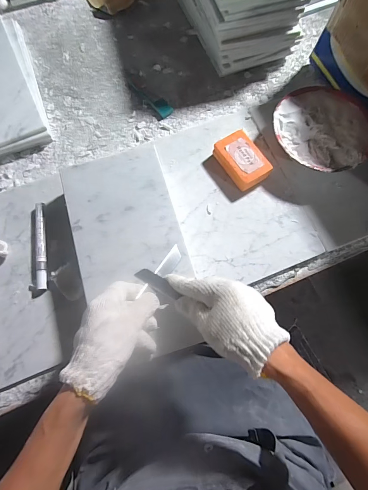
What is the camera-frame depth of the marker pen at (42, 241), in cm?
46.1
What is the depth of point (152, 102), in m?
0.56
